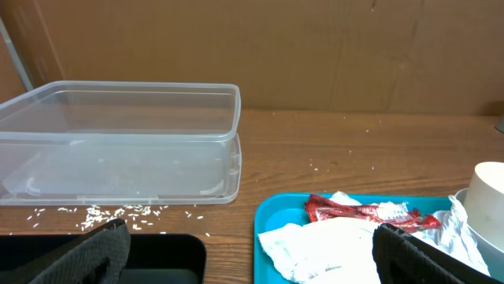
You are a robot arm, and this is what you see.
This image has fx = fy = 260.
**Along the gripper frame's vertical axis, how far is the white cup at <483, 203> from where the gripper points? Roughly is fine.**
Move the gripper 4 inches down.

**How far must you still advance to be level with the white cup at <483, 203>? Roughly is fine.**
About 5 inches.

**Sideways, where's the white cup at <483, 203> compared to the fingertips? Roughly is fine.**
Should be 9 inches to the right.

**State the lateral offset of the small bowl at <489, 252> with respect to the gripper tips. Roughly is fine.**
9 inches to the right, approximately.

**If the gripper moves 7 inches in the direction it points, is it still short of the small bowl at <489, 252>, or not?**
Nope

